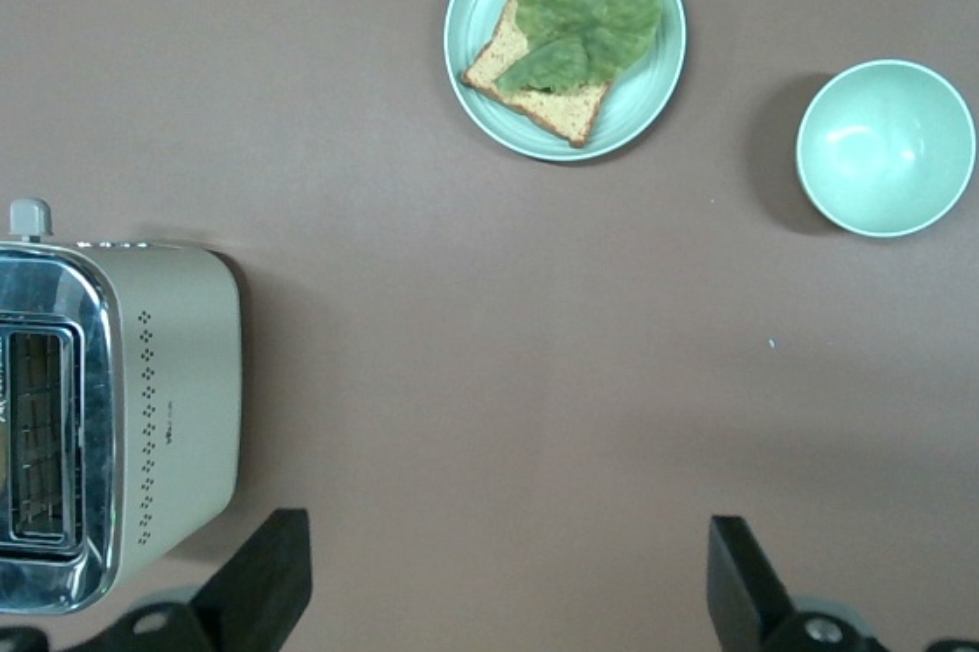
**Question:** I need the width of the pale-green bowl. I need it in cm.
**Answer:** about 13.5 centimetres

**Question:** What is the Euclidean distance between the toaster seen at column 111, row 411 and the pale-green bowl seen at column 883, row 147 (cm)?
**Answer:** about 60.7 centimetres

**Question:** In this picture, how far from the camera is the toaster (cm)?
**Answer:** about 43.9 centimetres

